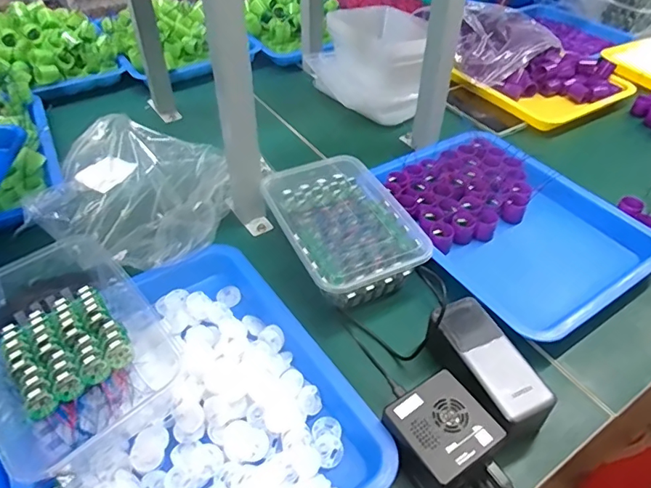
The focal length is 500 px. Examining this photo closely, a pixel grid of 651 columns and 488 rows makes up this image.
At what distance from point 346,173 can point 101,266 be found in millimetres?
315

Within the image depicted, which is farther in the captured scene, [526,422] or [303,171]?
[303,171]

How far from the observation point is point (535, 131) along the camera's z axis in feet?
2.716

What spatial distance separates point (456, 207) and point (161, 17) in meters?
0.669

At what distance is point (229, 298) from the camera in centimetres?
56.6

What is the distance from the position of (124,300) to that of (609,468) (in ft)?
3.445

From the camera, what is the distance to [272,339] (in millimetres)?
505

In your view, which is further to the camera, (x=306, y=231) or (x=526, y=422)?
(x=306, y=231)

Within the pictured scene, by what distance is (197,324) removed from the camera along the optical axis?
53.2 cm

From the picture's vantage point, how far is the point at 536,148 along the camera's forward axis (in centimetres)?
79.2

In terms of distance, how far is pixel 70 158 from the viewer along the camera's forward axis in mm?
739

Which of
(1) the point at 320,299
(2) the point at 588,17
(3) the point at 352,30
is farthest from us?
(2) the point at 588,17

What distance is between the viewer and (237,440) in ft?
1.445

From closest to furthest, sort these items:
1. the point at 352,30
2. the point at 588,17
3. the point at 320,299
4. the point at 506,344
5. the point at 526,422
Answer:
the point at 526,422 → the point at 506,344 → the point at 320,299 → the point at 352,30 → the point at 588,17

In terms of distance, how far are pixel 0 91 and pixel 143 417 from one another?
663 mm

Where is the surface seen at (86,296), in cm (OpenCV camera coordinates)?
(-24.2, 5.3, 51.9)

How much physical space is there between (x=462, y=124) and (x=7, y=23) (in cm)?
80.7

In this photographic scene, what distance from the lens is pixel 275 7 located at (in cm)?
103.7

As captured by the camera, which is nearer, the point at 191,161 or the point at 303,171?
the point at 303,171

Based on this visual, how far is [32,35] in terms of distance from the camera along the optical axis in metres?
0.874

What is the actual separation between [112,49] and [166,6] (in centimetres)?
14.4

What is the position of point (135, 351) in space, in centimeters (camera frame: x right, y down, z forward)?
(-18.0, 10.2, 48.5)

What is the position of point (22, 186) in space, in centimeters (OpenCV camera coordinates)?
(-40.6, -7.8, 68.3)
